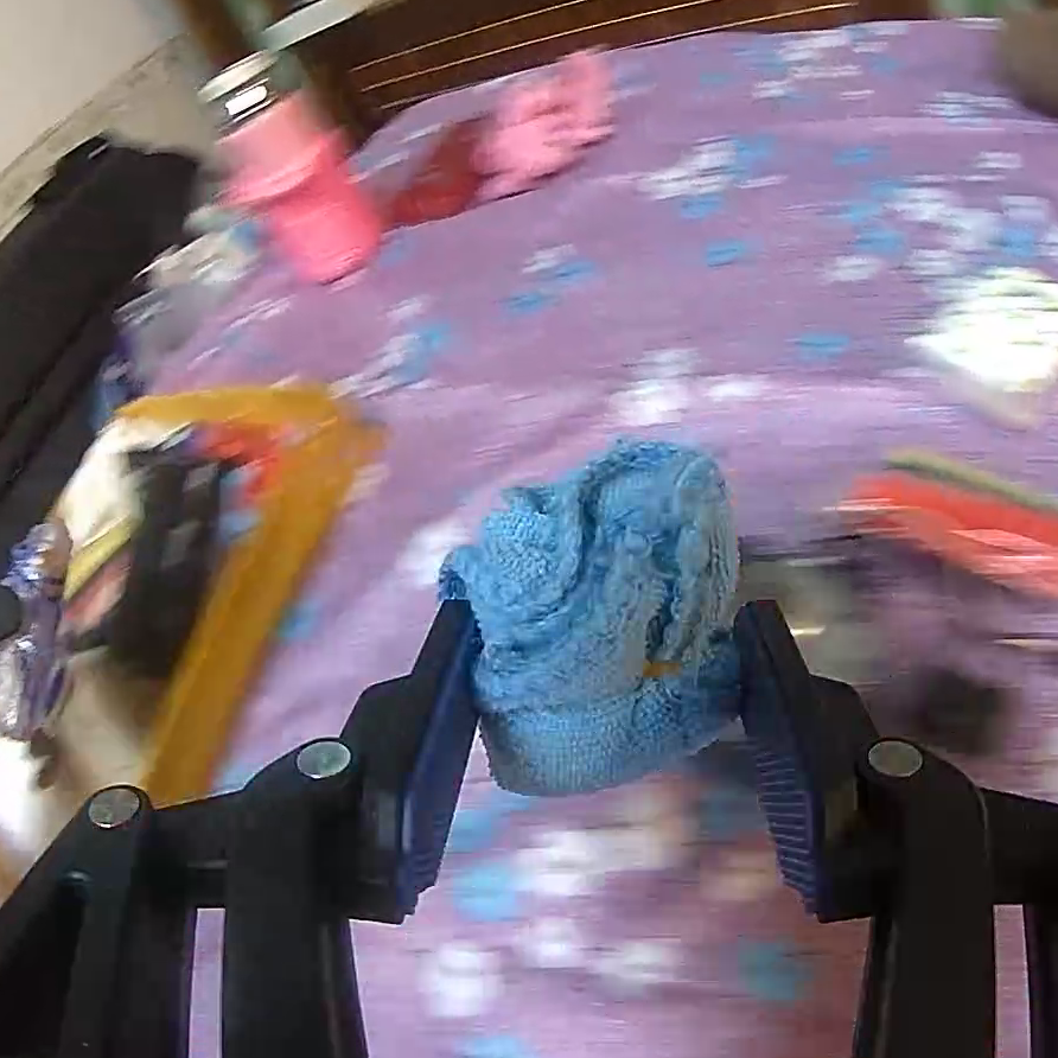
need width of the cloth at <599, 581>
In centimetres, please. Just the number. 4.3
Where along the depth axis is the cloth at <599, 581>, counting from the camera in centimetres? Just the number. 11.2
